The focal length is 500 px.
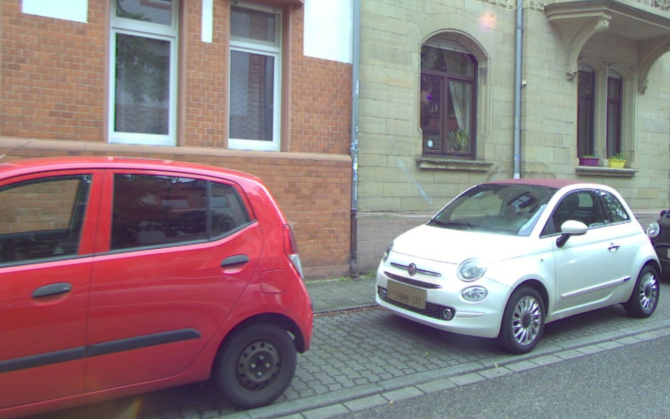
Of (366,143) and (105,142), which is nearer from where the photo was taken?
(105,142)

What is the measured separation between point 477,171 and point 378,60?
2645mm

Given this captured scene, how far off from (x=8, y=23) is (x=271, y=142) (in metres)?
3.26

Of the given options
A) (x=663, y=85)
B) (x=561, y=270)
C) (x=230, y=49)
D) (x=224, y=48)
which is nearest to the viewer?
(x=561, y=270)

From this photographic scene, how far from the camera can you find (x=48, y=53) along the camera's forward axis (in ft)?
18.0

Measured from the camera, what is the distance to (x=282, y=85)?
22.6 ft

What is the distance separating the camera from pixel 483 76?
8.76m

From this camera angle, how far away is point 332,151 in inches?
284

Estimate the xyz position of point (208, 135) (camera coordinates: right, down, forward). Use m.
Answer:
(-1.60, -0.90, 6.40)

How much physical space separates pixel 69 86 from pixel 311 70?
307 cm

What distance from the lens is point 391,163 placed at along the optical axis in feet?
25.7

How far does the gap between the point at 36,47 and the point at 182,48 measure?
1.55 m

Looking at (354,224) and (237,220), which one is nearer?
(237,220)

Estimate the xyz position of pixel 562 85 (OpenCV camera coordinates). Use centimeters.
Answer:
(439, -231, 953)

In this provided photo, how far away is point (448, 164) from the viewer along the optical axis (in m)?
8.42

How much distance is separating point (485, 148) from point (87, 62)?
629 centimetres

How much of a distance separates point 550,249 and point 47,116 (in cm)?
536

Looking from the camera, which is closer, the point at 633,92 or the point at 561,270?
the point at 561,270

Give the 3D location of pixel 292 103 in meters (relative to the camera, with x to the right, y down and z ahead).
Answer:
(-0.59, -1.42, 6.93)

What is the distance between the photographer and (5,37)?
5297 millimetres

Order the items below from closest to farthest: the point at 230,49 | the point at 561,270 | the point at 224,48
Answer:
the point at 561,270, the point at 224,48, the point at 230,49

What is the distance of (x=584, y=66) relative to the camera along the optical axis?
10.3 m

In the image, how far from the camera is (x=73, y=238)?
2780mm
